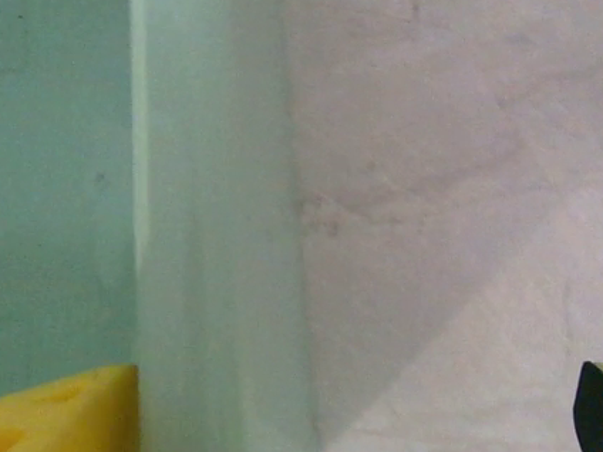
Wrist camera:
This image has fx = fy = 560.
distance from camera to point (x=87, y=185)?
29.8cm.

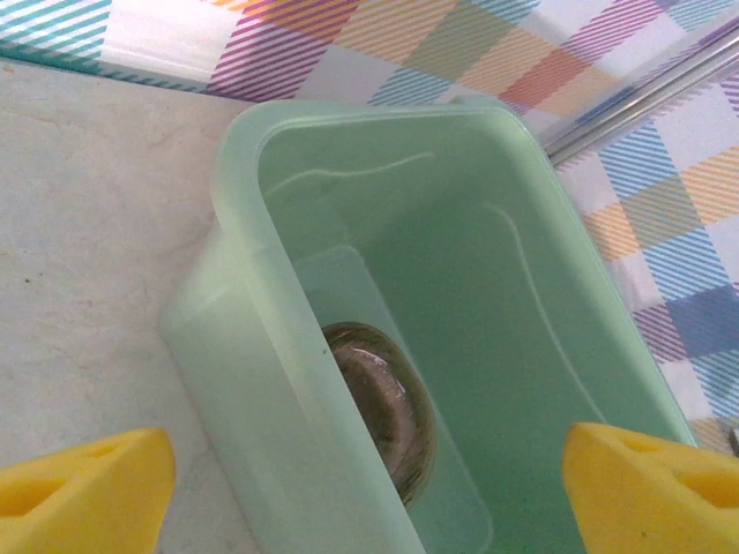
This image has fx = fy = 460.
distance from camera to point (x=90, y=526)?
6.7cm.

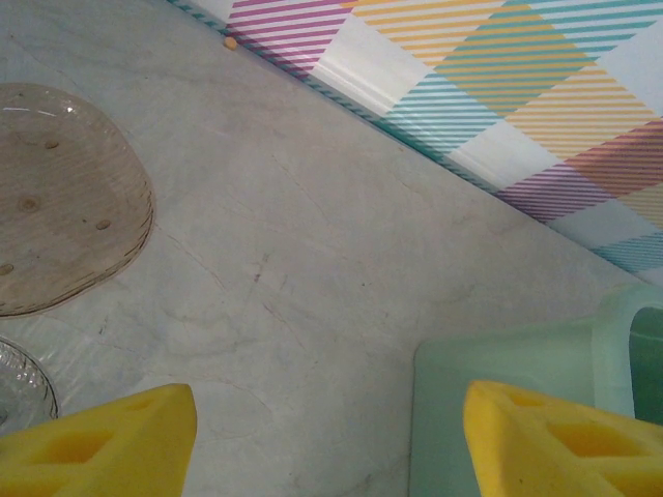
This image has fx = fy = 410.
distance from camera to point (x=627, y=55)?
30.3cm.

